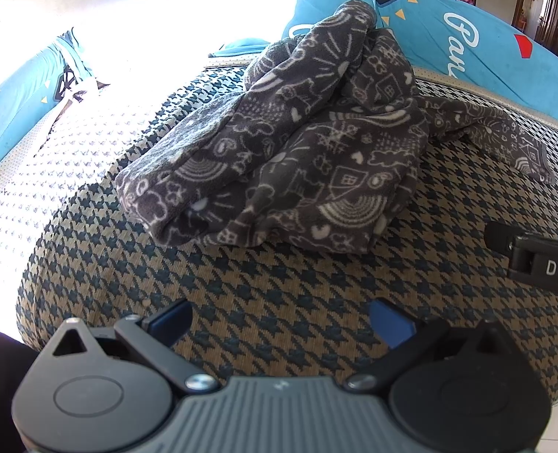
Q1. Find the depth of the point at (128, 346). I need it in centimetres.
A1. Roughly 7.0 cm.

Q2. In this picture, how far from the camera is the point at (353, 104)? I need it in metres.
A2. Roughly 0.227 m.

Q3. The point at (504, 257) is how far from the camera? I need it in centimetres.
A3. Roughly 21.2 cm.

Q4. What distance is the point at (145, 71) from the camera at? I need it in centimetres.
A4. Roughly 45.3 cm.

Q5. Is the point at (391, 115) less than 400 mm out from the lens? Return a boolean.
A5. True

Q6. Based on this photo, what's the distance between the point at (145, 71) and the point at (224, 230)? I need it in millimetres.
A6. Roughly 471 mm.

